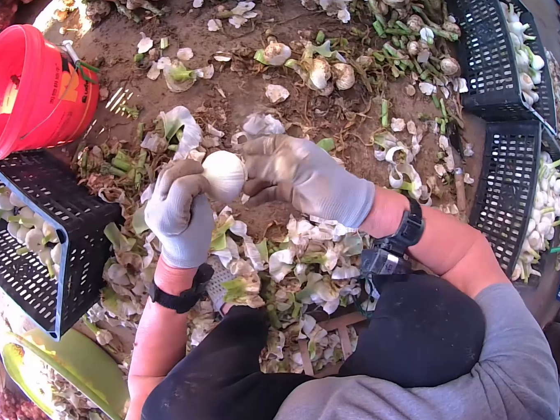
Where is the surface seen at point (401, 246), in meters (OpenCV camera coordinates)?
(0.151, 0.044, 0.283)

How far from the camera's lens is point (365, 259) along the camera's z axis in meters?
0.288

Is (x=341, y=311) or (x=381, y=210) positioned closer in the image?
(x=381, y=210)

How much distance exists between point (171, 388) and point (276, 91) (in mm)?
503

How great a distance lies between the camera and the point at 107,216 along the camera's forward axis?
39.4 cm

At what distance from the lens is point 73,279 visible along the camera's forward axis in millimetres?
327

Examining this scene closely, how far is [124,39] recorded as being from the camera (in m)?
0.386

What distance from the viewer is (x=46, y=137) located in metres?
0.308

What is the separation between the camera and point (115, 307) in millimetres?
482

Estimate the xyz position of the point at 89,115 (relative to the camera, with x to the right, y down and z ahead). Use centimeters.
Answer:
(-41.1, -21.0, 40.6)

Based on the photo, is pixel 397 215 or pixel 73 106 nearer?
pixel 397 215

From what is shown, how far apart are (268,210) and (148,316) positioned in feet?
1.071

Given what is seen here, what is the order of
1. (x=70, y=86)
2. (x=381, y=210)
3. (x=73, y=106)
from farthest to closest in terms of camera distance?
(x=73, y=106), (x=70, y=86), (x=381, y=210)

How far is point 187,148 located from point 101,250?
0.290 meters

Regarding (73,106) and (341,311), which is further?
(341,311)

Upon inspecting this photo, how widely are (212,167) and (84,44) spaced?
1.721 ft

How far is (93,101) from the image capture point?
39.9 cm

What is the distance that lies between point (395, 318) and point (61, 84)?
585mm

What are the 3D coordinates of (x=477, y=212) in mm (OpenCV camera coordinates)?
(559, 8, 546)

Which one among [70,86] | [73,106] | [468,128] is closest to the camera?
[70,86]

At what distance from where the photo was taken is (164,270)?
0.267m

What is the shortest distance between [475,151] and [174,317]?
0.790 metres

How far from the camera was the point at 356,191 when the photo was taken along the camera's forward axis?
0.841 ft
